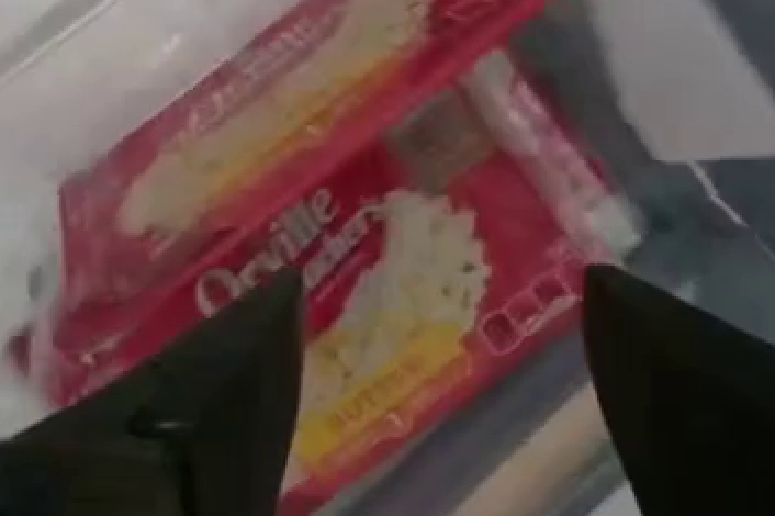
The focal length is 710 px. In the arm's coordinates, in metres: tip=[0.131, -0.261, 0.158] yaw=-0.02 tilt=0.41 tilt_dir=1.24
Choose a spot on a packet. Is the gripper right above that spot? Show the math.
Packet: at (328, 244)
Spot straight below the gripper: (358, 244)
Gap right in the image: about -0.009 m
Gap up in the image: about 0.000 m
Image right, in the arm's axes = (cos(yaw), sin(yaw)) = (cos(-0.02), sin(-0.02)) = (1.000, -0.020)
Image up, in the arm's axes = (-sin(yaw), cos(yaw)) = (0.020, 1.000)
Move = gap right * image right + gap up * image up = -0.009 * (1.000, -0.020) + 0.000 * (0.020, 1.000) = (-0.009, 0.000) m
Target = tip + move = (0.131, -0.261) + (-0.009, 0.000) = (0.122, -0.261) m
Distance to move = sqrt((-0.009)^2 + 0.000^2) = 0.009 m
Lined up (within 0.02 m)? 0.009 < 0.02, so yes
